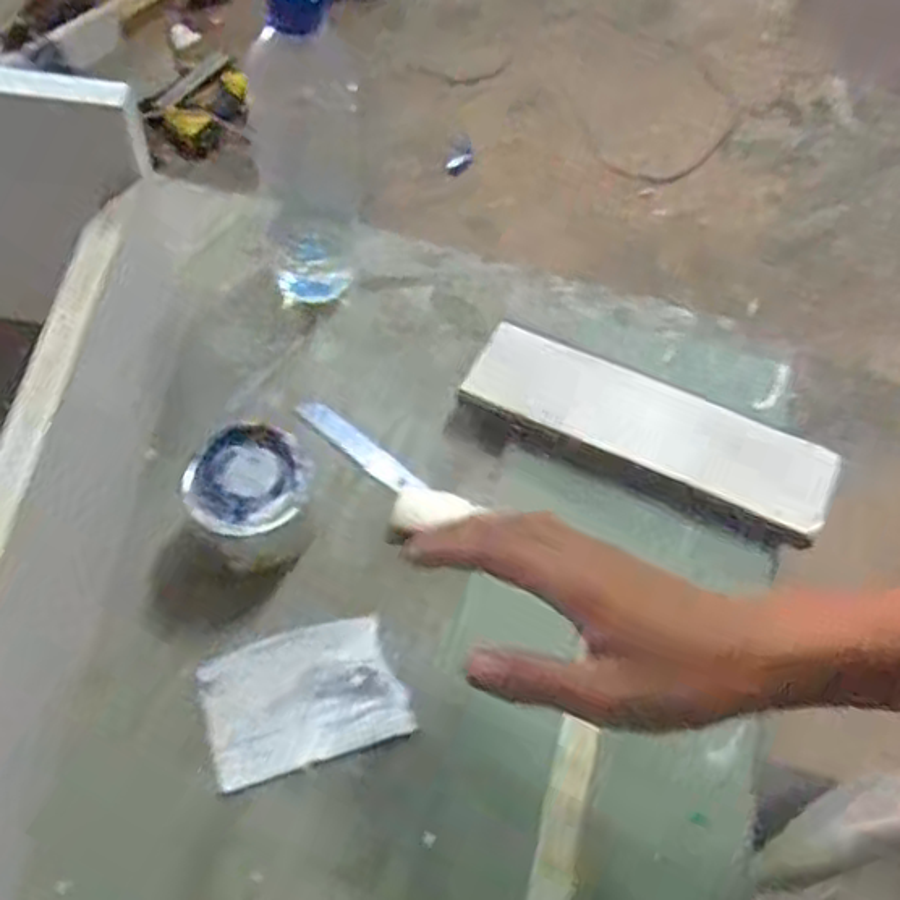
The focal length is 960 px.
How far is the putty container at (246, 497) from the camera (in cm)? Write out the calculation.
Edges: (246, 421), (246, 572)
Real size ≈ 8.9 cm
Size in pixels = 572 - 421 = 151 px
Distance from the camera = focal length · real size / size in pixels = 960 · 8.9 / 151 = 56.6 cm
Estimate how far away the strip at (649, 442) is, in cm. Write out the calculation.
Edges: (480, 351), (830, 505)
Real size ≈ 24.8 cm
Size in pixels = √((830 - 480)² + (505 - 351)²) = 382 px
Distance from the camera = focal length · real size / size in pixels = 960 · 24.8 / 382 = 62.3 cm
